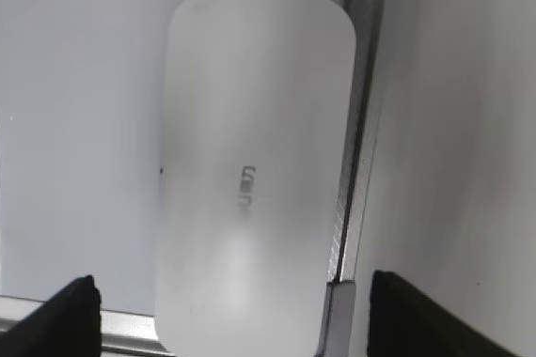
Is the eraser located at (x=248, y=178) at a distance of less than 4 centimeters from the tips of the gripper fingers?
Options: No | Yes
No
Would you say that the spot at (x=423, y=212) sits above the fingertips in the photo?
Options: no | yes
yes
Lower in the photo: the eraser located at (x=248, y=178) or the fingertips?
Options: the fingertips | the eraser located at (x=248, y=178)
the fingertips
